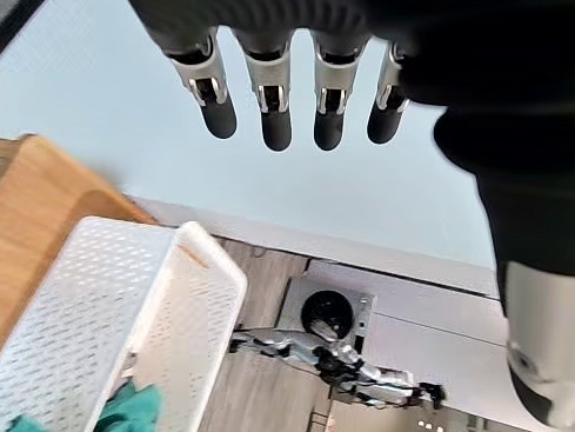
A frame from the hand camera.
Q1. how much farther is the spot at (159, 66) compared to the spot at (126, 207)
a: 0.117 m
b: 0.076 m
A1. a

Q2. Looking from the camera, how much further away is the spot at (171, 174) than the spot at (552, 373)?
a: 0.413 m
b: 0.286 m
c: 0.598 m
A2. a

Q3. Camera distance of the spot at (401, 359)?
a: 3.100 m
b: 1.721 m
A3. b

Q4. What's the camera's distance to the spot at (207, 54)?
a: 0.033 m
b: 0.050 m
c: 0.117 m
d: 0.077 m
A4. c

